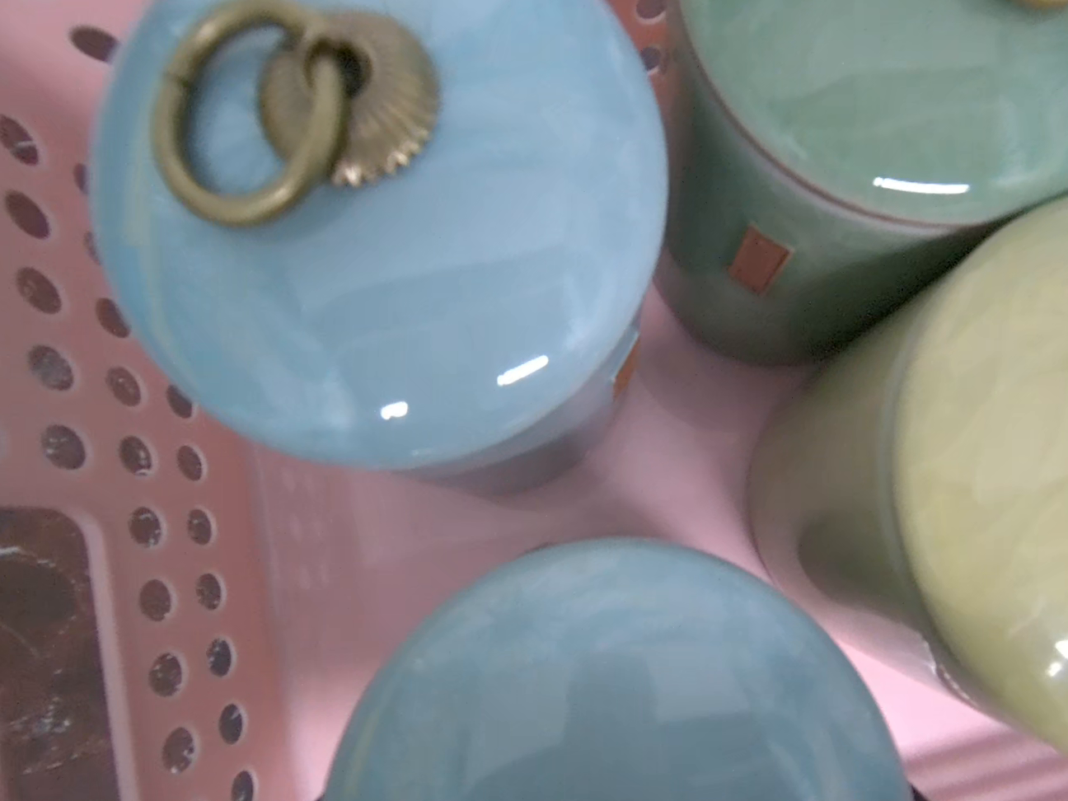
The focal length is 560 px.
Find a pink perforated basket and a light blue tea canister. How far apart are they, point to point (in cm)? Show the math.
Pink perforated basket: at (124, 601), depth ≈ 11.2 cm
Light blue tea canister: at (619, 787), depth ≈ 6.4 cm
Gap across the image ≈ 10.0 cm
Depth gap = 11.2 − 6.4 = 4.8 cm
Straight-line distance = √(gap across the image² + depth gap²) = √(10.0² + 4.8²) = 11.1 cm
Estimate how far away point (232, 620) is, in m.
0.139
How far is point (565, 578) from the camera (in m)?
0.074
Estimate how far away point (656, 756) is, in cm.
6.5
